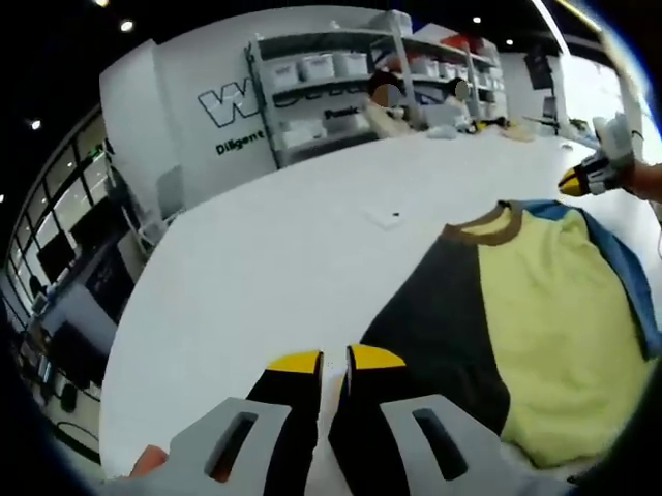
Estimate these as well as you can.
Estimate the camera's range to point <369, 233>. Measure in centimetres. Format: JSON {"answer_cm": 27.1}
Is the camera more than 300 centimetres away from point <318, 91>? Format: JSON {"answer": false}
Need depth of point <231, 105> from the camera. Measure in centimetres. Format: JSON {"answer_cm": 173.2}
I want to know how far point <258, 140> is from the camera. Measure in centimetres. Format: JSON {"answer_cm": 202.7}
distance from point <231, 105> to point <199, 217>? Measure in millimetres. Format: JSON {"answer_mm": 1961}
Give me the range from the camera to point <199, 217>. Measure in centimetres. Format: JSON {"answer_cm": 52.6}
